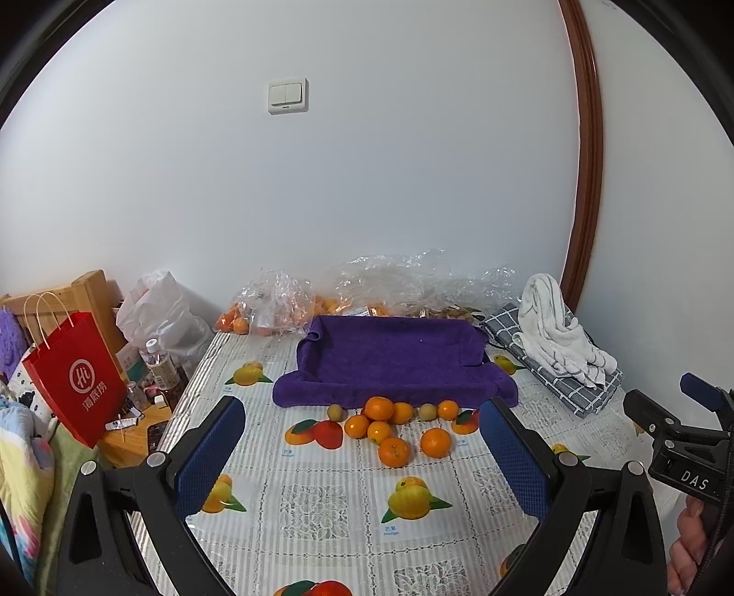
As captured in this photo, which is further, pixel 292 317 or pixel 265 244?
pixel 265 244

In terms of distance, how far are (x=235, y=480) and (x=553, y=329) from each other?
598 mm

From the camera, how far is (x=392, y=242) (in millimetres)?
649

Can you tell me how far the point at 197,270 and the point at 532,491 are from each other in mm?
790

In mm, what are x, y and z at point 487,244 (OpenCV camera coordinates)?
(319, -190, 656)

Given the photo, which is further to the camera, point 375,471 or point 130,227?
point 130,227

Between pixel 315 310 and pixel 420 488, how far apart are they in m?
0.411

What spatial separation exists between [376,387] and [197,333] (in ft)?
1.640

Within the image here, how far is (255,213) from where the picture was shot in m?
0.597

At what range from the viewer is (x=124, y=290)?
65.8cm

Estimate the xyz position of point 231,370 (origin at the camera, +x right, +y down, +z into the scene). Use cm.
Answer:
(-24.3, 9.6, 47.8)

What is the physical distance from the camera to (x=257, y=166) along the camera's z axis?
0.543 m

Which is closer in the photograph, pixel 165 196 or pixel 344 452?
pixel 344 452

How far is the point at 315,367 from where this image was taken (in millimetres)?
482

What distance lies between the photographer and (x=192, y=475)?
6.4 centimetres

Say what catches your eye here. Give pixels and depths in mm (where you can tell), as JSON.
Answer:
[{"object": "paper bag", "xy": [74, 376]}, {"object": "bench", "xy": [321, 504], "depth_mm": 278}, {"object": "fruits", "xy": [379, 433], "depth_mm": 354}, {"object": "purple-towel tray", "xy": [390, 358], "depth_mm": 526}]

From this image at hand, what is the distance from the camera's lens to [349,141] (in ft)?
1.742

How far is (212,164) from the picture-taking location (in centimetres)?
52.6
